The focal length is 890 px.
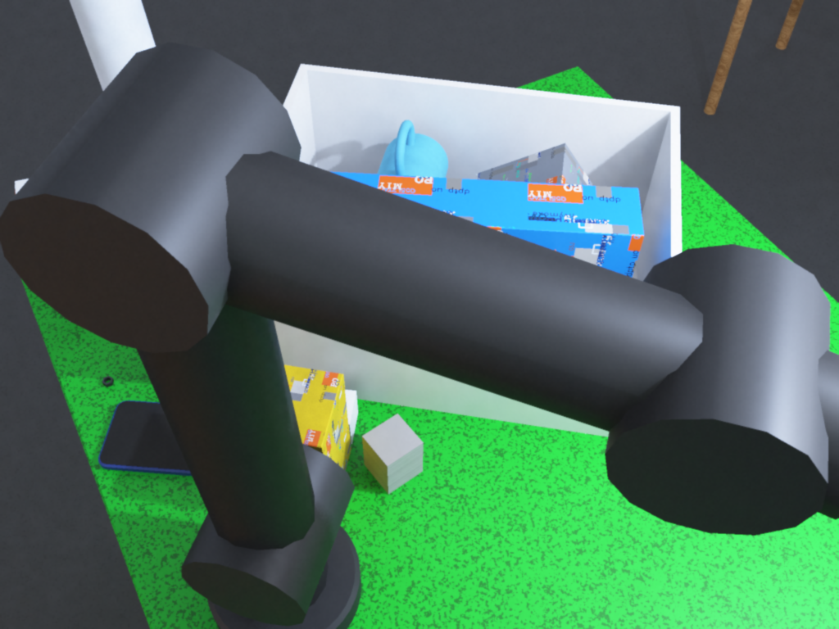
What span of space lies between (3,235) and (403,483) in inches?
20.39

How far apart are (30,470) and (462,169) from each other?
1049mm

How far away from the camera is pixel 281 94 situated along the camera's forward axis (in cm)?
229.4

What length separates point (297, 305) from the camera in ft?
1.291

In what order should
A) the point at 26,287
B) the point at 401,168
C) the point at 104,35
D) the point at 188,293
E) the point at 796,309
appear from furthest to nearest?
the point at 26,287 → the point at 401,168 → the point at 104,35 → the point at 796,309 → the point at 188,293

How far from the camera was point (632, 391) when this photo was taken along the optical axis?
400 millimetres

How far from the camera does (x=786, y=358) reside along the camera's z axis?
39.7 cm

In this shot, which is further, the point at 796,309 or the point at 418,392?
the point at 418,392

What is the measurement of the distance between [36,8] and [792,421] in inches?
104.23

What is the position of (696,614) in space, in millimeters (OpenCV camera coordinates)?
(235, 255, 757)

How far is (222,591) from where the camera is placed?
653mm

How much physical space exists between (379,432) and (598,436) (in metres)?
0.218

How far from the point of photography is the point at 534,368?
1.308 feet

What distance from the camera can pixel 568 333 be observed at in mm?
393

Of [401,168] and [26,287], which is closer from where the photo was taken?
[401,168]

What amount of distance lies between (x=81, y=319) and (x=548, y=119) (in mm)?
644

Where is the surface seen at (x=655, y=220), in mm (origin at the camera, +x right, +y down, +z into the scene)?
(241, -96, 909)

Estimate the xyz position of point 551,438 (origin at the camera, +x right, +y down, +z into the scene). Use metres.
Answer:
(0.128, 0.120, 0.864)

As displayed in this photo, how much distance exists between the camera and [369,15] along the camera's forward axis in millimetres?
2523

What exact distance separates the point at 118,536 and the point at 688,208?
2.380 feet

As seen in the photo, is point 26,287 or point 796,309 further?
point 26,287

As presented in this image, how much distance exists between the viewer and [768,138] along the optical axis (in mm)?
2202

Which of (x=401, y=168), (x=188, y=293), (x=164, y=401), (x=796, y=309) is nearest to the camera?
(x=188, y=293)
